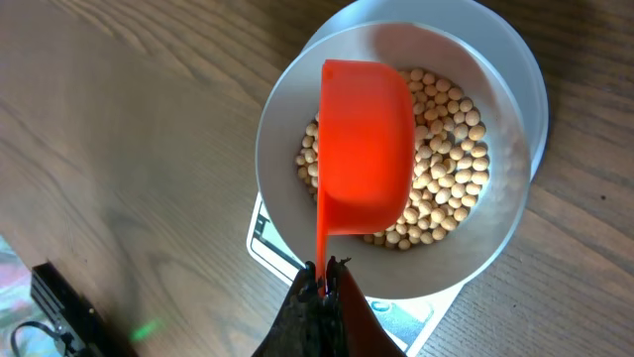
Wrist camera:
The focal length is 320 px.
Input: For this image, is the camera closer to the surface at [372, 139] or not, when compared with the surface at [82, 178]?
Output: yes
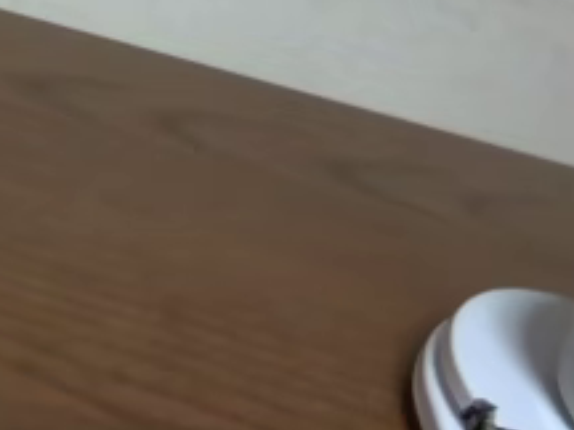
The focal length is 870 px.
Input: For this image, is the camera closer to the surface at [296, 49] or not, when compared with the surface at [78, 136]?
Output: no
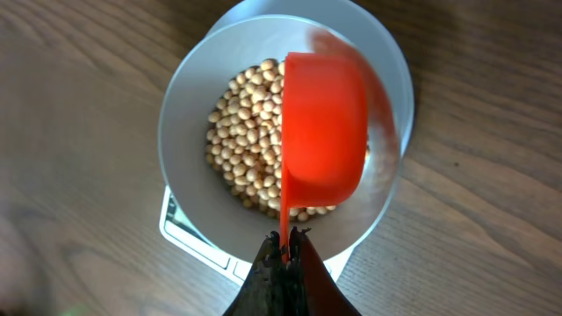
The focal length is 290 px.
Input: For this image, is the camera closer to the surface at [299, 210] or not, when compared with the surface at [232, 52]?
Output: no
